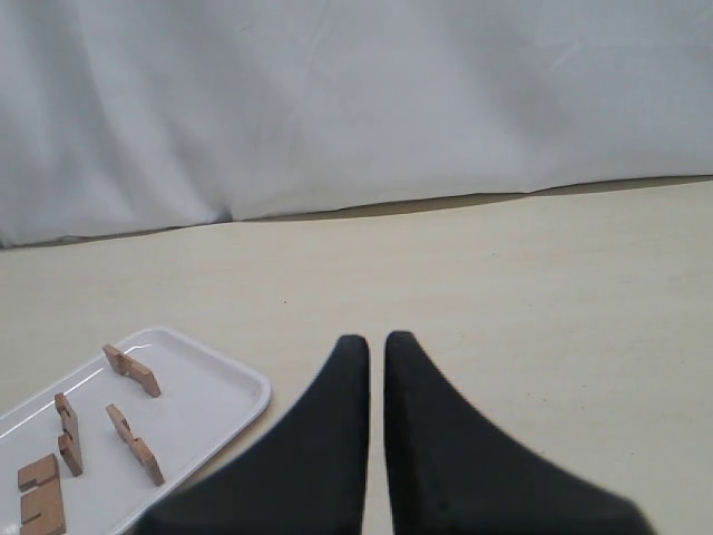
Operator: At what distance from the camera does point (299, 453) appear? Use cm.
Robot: 7.0
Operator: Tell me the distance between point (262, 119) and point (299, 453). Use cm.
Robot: 60.9
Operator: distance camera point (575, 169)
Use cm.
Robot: 62.8
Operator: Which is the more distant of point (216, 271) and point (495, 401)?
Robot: point (216, 271)
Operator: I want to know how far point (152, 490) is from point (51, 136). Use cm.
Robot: 50.6
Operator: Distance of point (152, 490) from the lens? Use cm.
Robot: 36.4
